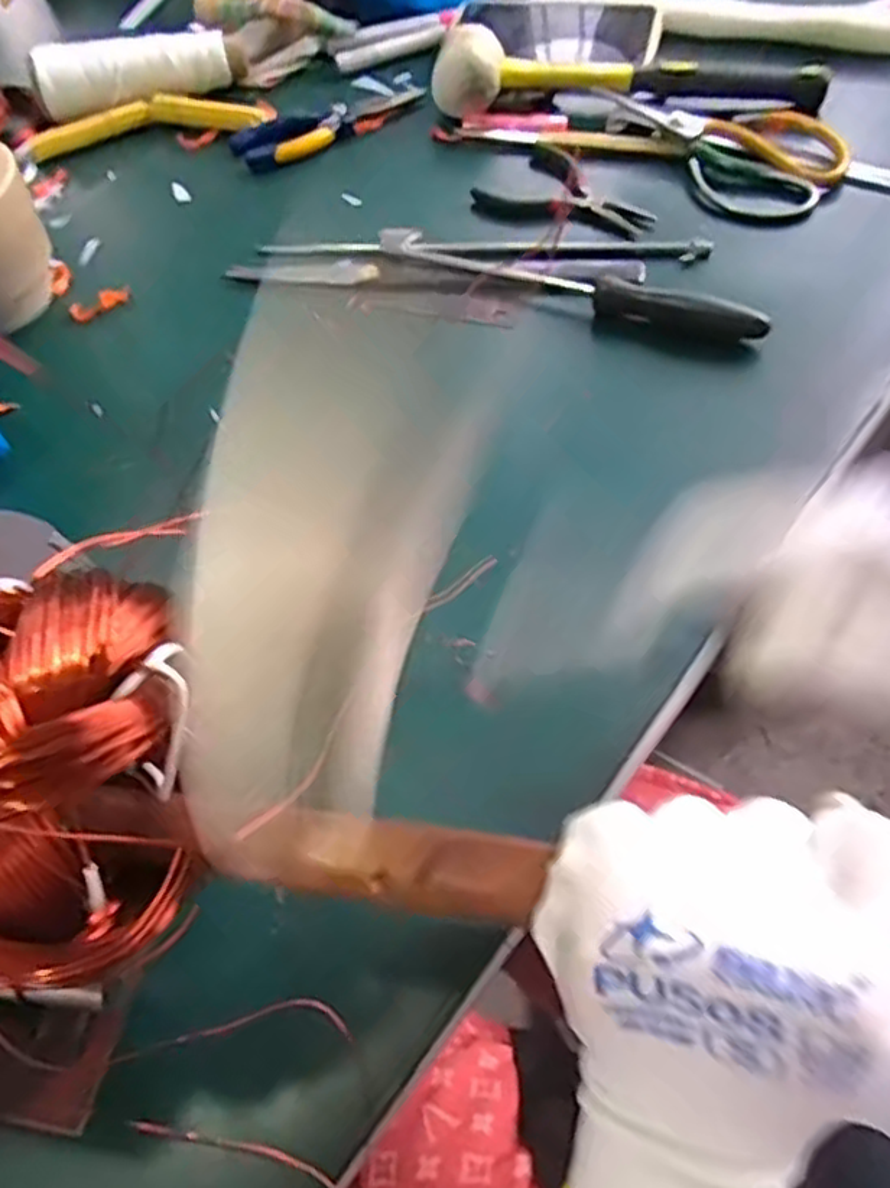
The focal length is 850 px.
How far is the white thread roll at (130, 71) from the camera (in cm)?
68.8
